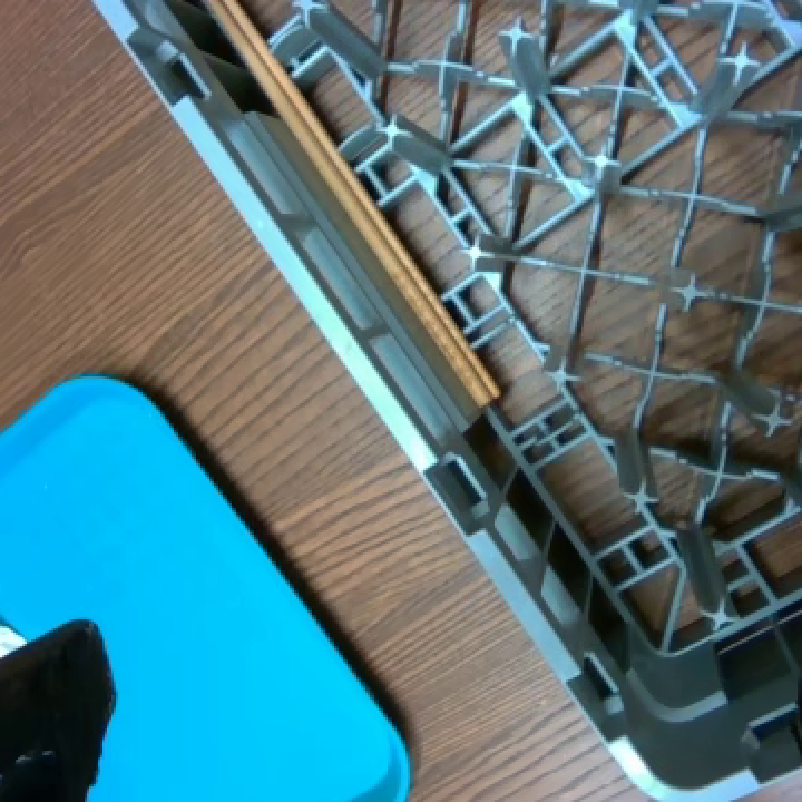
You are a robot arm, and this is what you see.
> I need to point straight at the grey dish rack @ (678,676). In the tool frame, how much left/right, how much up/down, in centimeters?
right 10.1, then down 18.0
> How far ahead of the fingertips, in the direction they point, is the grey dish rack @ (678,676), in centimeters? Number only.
17.4
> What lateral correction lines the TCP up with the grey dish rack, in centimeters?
right 10.1
